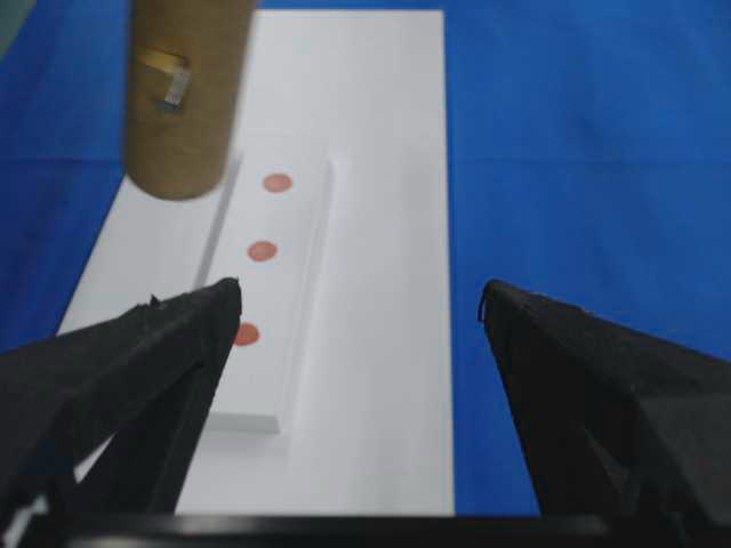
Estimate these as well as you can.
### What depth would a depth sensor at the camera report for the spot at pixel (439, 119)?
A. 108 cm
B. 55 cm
B

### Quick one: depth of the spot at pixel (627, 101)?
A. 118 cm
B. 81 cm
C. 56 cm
C

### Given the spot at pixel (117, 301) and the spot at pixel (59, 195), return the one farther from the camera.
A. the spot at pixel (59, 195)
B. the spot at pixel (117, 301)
A

